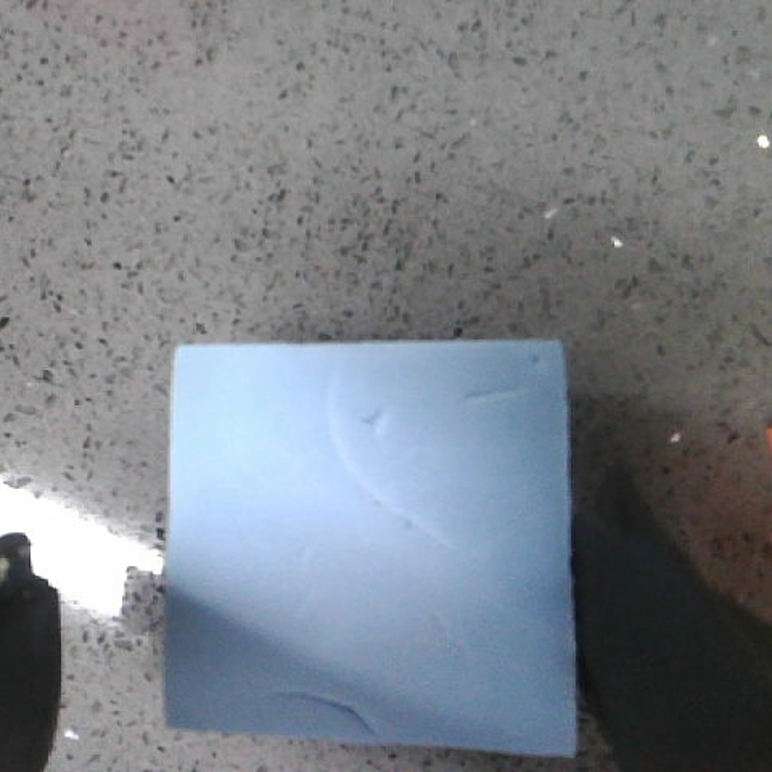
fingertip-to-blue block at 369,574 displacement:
9 mm right, 1 mm up, 1 mm forward
